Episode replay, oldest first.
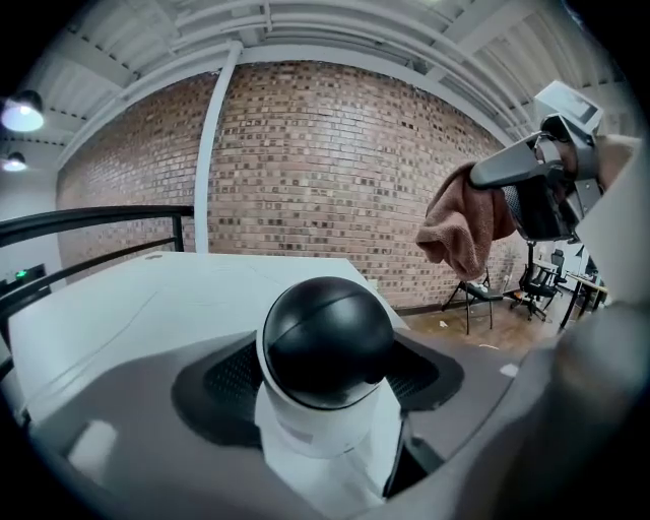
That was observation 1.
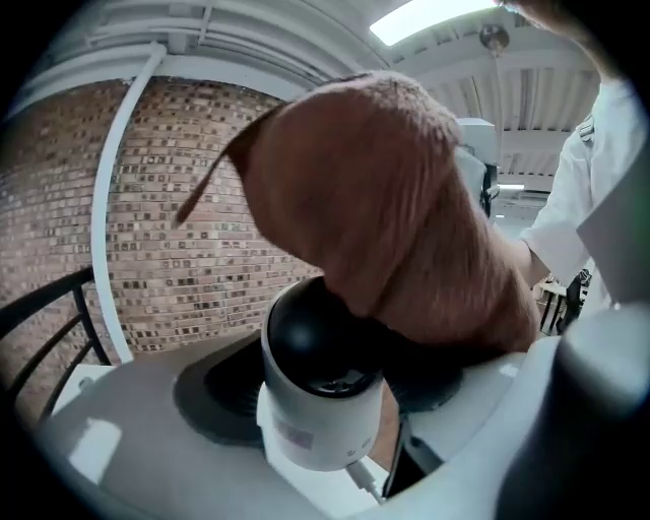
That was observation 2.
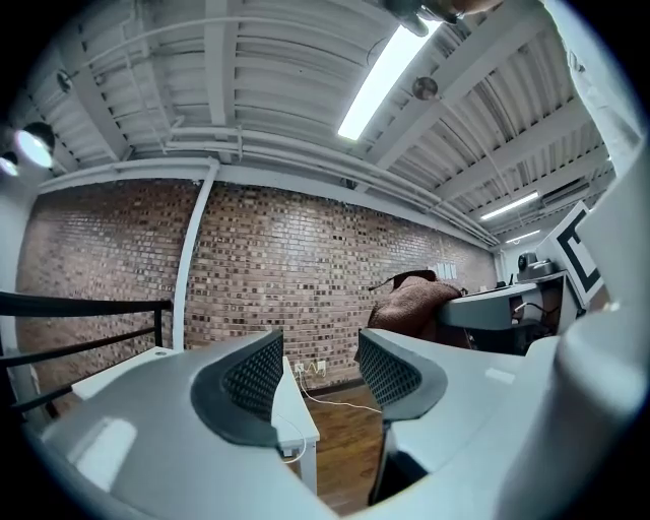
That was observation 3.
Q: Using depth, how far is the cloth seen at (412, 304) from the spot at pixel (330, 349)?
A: 65.2 in.
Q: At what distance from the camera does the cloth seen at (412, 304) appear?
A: 5.7 in.
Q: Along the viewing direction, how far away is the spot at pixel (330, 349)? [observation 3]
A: 58.7 in.
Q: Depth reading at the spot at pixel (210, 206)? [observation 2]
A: 32.9 in.
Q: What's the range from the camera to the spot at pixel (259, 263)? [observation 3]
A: 57.8 in.
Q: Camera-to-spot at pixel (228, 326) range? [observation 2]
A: 38.8 in.
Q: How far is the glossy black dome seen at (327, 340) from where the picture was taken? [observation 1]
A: 3.0 in.
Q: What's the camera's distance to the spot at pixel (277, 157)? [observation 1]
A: 38.9 in.
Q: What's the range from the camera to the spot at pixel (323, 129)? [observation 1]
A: 38.0 in.
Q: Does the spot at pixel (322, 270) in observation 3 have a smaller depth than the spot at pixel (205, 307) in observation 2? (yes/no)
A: No.
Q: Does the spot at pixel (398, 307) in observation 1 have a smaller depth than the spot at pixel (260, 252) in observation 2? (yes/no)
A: No.
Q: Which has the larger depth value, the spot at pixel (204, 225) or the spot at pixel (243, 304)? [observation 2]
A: The spot at pixel (243, 304).
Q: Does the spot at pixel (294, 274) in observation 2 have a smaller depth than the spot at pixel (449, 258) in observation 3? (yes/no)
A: Yes.
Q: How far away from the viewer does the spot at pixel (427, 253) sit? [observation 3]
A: 94.9 in.
